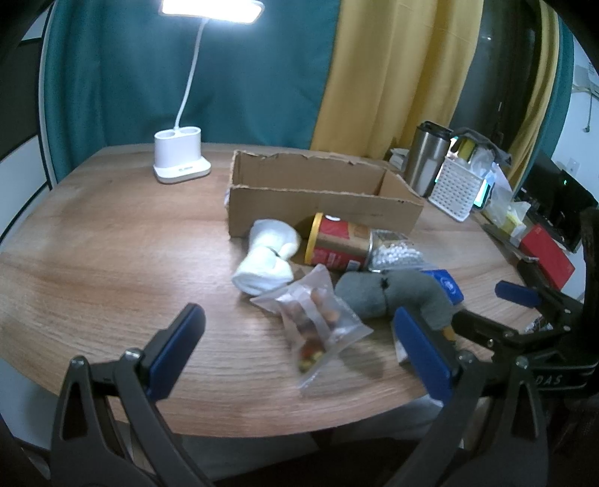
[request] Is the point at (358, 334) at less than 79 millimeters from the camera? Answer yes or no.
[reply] no
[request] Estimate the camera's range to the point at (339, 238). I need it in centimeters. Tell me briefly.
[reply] From where the picture was taken, the point at (339, 238) is about 22.1 centimeters away.
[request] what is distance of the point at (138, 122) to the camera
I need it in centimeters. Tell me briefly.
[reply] Seen from the camera, the point at (138, 122) lies at a depth of 41.5 centimeters.
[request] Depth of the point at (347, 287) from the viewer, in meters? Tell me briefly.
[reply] Seen from the camera, the point at (347, 287) lies at a depth of 0.205 meters.
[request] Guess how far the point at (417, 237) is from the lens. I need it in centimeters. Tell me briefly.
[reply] The range from the camera to the point at (417, 237) is 33.8 centimeters.
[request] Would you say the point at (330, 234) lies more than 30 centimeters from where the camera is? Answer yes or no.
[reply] no
